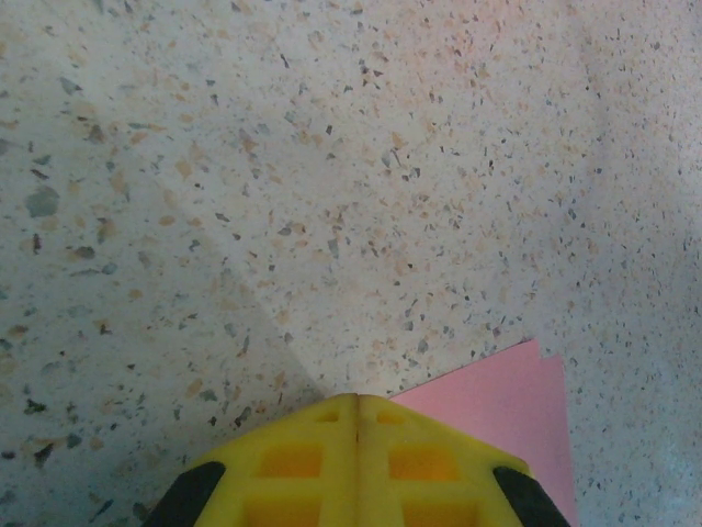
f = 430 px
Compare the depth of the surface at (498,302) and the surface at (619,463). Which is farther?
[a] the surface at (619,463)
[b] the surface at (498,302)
a
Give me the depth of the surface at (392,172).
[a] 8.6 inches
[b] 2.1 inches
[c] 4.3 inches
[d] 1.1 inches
c
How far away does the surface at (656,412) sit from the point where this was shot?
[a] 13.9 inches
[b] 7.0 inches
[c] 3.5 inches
b
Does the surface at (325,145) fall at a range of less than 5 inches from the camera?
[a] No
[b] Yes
b
